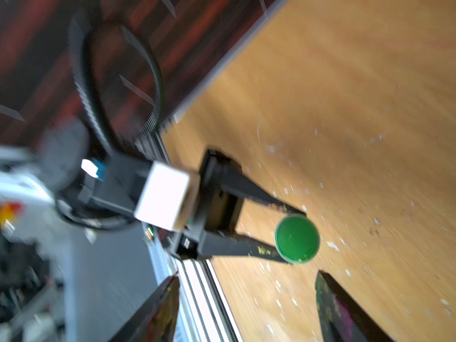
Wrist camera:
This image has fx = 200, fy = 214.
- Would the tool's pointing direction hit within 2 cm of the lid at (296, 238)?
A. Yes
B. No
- B
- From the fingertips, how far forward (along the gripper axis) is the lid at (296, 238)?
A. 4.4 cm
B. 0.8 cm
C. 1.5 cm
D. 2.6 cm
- A
